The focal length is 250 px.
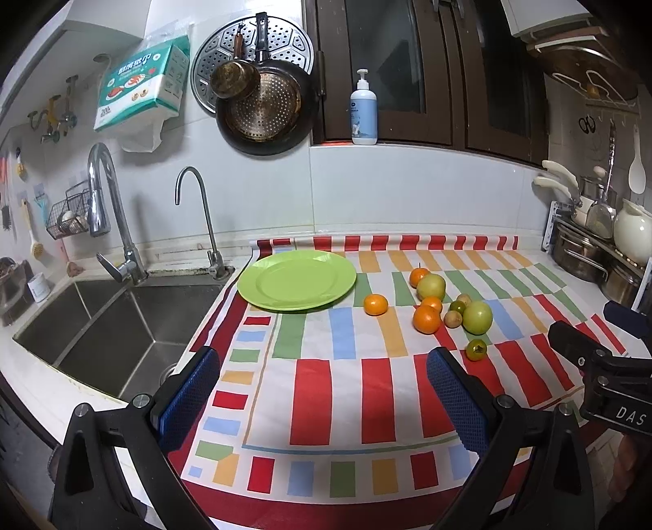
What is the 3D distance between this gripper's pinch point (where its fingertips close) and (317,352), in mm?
190

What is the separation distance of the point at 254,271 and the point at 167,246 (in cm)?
33.1

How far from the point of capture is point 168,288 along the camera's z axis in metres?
0.53

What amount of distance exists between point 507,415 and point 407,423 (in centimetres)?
19.2

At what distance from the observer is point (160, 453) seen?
4.2cm

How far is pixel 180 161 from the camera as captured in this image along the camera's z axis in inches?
19.62

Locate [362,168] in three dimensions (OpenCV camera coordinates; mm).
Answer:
(88, -241, 515)

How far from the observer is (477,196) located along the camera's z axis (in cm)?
52.8

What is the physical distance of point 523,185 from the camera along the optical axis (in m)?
0.50

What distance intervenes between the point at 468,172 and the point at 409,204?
0.18 metres

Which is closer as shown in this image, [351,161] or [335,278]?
[335,278]

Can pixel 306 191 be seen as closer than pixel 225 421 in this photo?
No

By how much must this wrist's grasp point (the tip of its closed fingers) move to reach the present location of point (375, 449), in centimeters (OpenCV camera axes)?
(4.9, 12.7, 6.0)

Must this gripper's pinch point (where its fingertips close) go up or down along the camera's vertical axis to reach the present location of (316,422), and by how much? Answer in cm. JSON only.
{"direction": "down", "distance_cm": 11.2}

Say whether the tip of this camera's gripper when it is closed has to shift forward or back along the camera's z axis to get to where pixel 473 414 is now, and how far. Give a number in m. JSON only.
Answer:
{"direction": "back", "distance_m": 0.068}

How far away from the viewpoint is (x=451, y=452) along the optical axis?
17.3 cm

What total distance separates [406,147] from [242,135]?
357 mm

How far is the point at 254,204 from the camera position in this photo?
0.56 metres

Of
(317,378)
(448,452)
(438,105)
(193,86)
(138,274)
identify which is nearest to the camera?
(448,452)

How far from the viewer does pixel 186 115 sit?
0.44 m

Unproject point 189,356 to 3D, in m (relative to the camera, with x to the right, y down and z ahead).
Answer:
(-0.190, 0.112, 0.307)

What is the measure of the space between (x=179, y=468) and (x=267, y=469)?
0.305ft

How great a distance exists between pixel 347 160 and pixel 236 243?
13.01 inches

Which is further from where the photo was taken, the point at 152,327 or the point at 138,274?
the point at 152,327

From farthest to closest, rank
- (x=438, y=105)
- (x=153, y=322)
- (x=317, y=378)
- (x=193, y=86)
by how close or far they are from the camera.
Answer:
(x=153, y=322) > (x=438, y=105) > (x=193, y=86) > (x=317, y=378)

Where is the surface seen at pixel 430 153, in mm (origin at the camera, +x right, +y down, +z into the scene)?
(246, -283, 488)

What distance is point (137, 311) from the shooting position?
0.56 meters
